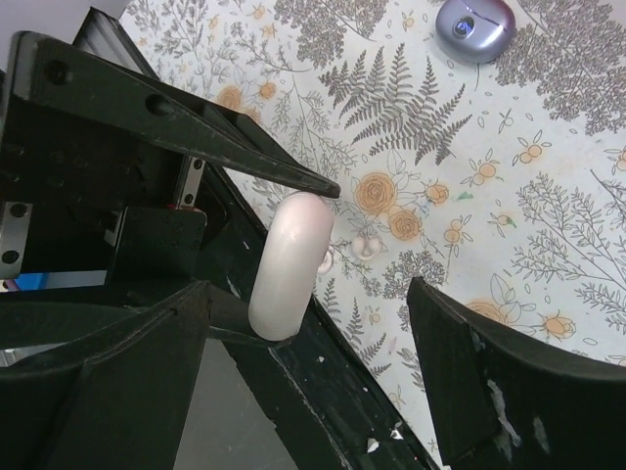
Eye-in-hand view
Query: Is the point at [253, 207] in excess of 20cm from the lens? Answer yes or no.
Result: yes
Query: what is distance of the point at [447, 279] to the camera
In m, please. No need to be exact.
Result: approximately 0.33m
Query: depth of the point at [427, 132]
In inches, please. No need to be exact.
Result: approximately 13in
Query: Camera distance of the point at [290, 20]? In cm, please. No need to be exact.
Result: approximately 41cm
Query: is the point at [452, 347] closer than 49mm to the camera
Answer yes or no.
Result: no
